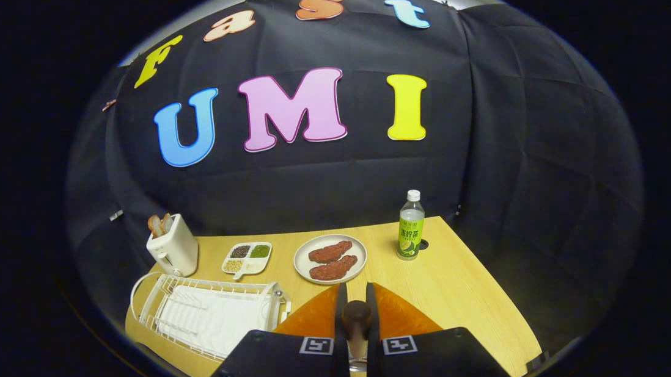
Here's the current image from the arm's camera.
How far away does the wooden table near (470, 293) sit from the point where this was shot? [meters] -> Measured from the camera, the wooden table near (470, 293) is 0.308 m away.
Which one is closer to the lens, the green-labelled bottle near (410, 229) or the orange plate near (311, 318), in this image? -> Of the green-labelled bottle near (410, 229) and the orange plate near (311, 318), the shallower in depth is the orange plate.
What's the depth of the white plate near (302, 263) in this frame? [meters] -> In camera coordinates, the white plate near (302, 263) has a depth of 0.499 m.
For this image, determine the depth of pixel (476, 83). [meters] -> Pixel (476, 83) has a depth from the camera of 0.589 m.
